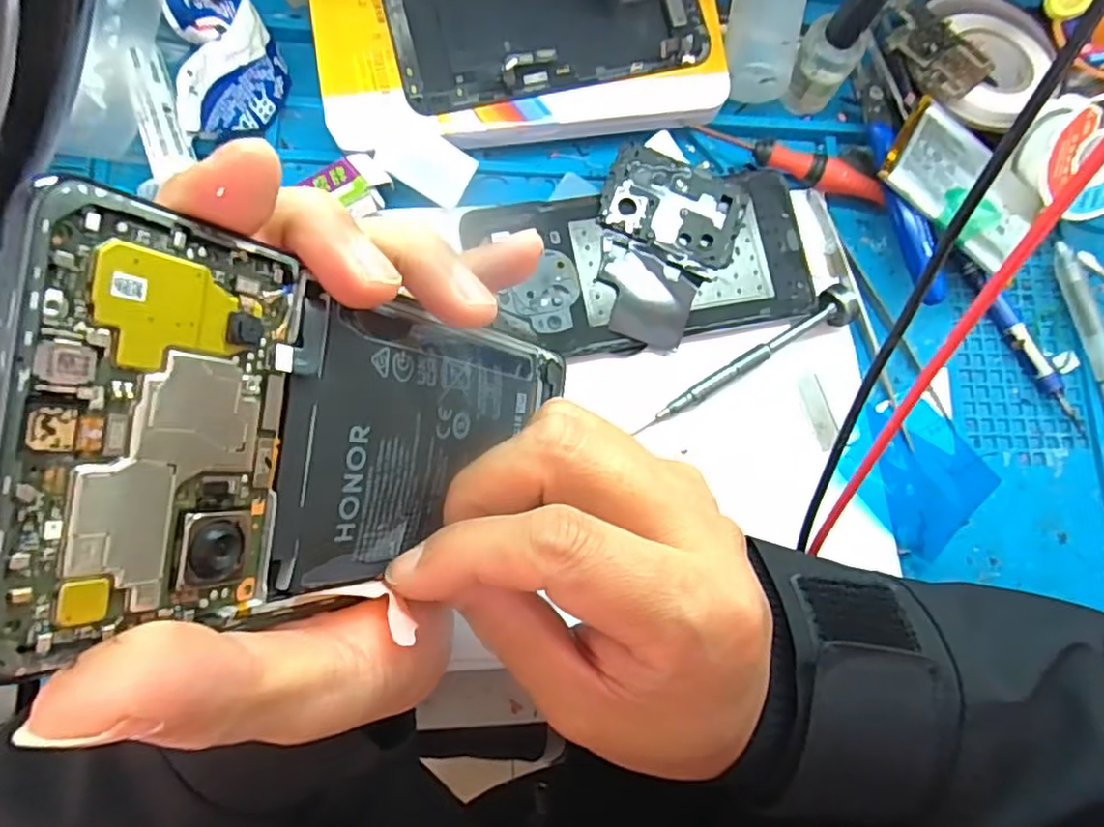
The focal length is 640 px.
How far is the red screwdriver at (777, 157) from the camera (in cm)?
30.8
